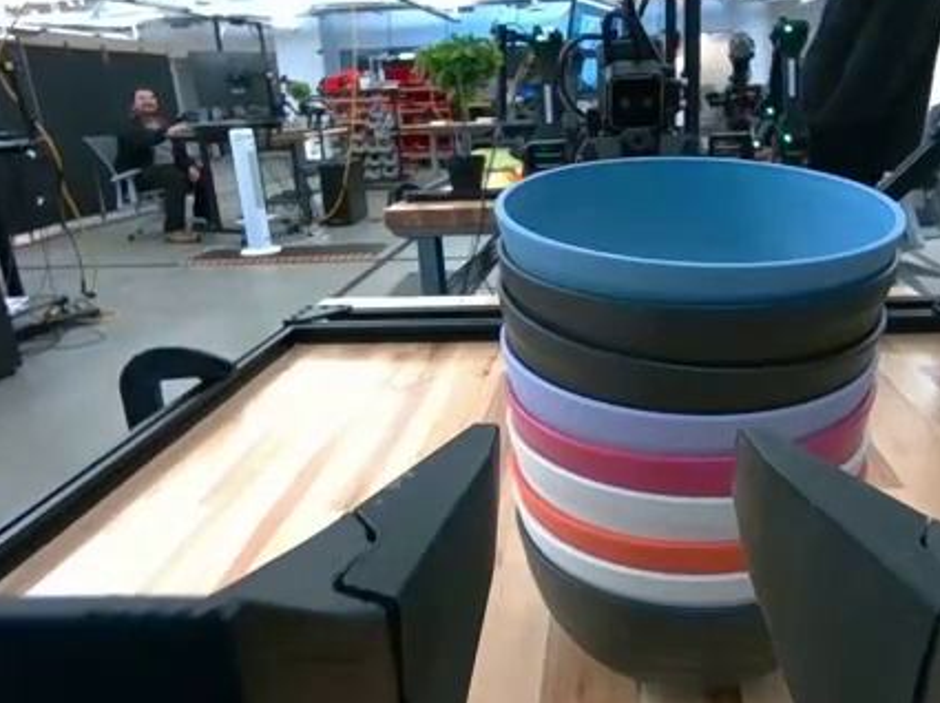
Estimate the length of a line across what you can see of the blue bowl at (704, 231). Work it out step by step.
Physical size: about 13.7 cm
Opposite edges: (500, 229), (903, 229)
Size in the image = 903 - 500 = 403 px
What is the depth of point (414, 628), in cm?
6.2
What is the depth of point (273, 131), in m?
5.072
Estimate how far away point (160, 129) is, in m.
4.971
